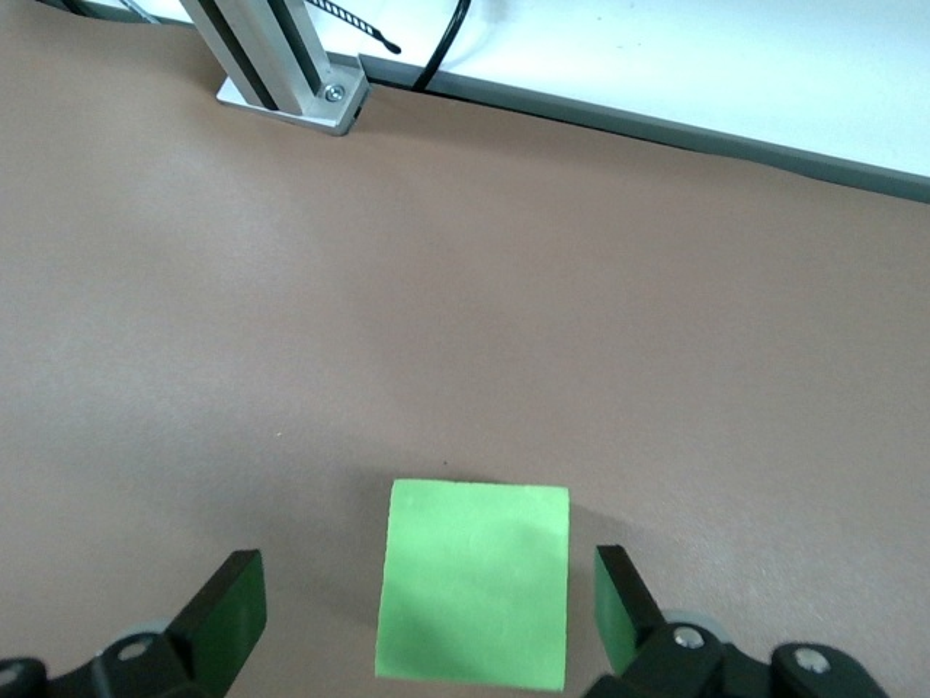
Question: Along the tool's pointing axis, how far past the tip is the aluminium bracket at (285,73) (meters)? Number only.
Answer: 0.146

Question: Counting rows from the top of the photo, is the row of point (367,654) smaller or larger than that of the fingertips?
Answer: larger

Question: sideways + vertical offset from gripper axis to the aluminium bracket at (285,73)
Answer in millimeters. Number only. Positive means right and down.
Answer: (-82, -187)

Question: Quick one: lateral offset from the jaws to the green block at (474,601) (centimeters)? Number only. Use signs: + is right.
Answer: +1.3

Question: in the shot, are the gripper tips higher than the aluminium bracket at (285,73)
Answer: no

